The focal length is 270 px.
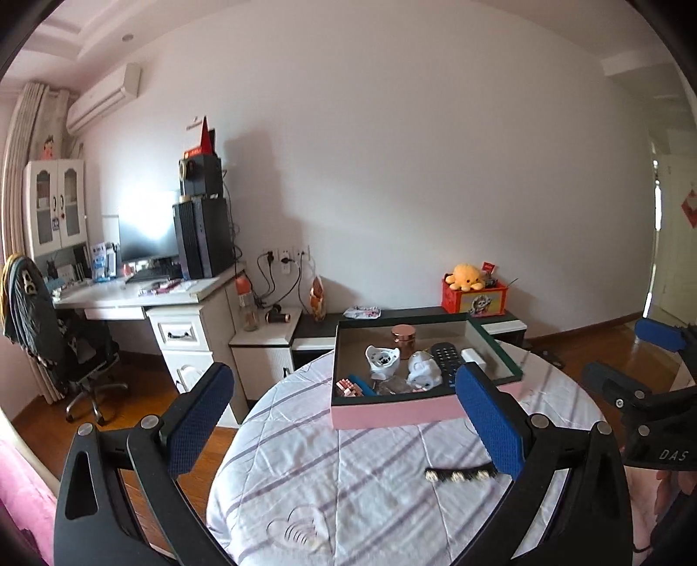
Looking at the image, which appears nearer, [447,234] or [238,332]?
[238,332]

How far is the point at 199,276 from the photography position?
1105 millimetres

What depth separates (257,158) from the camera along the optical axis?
1269mm

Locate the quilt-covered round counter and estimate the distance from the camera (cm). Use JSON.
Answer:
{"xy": [348, 501], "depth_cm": 21.8}

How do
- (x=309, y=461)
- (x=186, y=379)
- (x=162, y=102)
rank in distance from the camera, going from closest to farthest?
(x=309, y=461)
(x=186, y=379)
(x=162, y=102)

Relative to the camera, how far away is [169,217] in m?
1.23

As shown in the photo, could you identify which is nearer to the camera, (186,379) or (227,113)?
(186,379)

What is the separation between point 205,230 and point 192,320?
0.39 m

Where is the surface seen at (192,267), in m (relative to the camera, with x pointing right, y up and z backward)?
(-0.683, 0.088, -1.087)

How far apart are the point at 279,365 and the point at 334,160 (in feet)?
3.43

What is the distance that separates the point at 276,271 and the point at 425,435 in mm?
1247

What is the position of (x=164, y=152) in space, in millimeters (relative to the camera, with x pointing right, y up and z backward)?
(-1100, 831, -1238)

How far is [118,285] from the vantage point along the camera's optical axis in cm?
119.7

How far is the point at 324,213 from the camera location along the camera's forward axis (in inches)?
53.24

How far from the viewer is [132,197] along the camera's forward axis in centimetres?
131.1

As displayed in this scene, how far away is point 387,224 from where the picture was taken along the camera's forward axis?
136.3 centimetres

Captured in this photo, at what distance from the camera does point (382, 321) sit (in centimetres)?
53.1

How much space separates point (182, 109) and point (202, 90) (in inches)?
6.67
